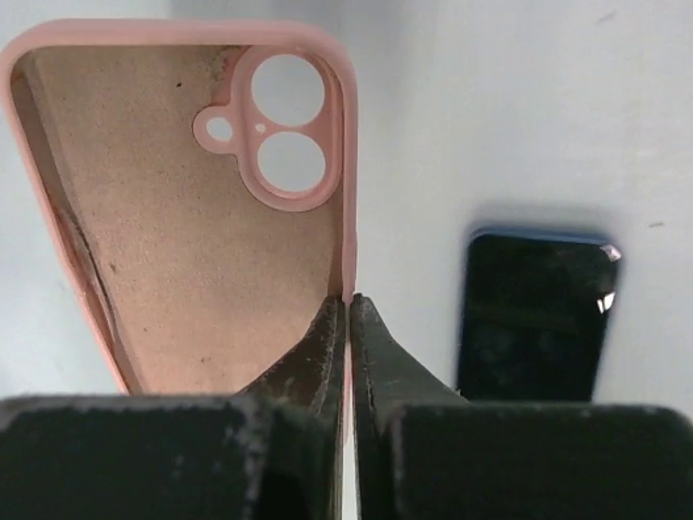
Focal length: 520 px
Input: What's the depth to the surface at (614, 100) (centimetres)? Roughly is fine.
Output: About 22 centimetres.
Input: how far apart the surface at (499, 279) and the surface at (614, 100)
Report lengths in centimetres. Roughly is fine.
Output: About 10 centimetres.
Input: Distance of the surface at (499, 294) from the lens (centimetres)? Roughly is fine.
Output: About 26 centimetres.
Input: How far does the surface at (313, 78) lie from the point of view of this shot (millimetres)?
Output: About 253 millimetres.
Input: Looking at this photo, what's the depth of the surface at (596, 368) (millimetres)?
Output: About 269 millimetres.
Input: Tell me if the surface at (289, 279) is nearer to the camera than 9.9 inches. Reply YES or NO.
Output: YES.
